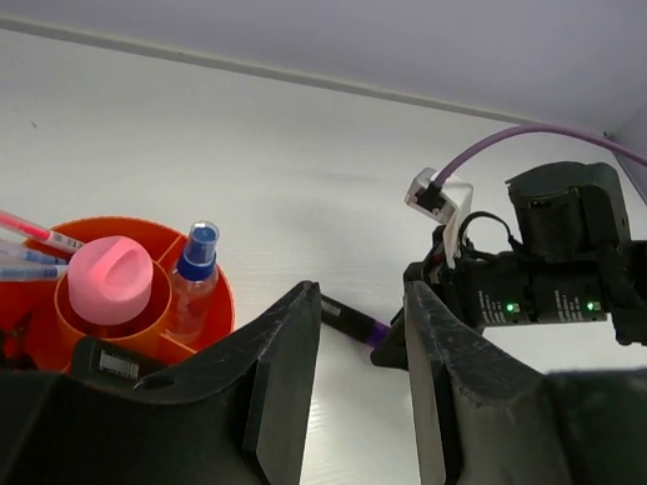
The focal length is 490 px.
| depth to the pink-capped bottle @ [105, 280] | 10.0 inches |
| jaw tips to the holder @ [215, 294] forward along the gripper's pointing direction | 4.4 inches |
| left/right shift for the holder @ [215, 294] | 4.5 inches left |
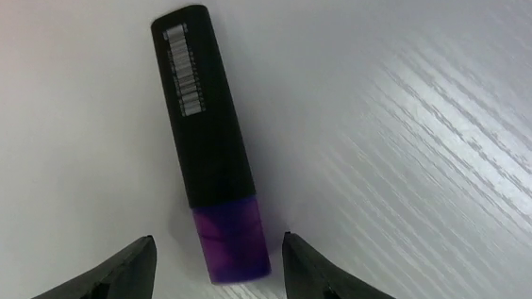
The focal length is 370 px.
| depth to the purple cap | 5.4 inches |
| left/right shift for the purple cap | 0.2 inches right |
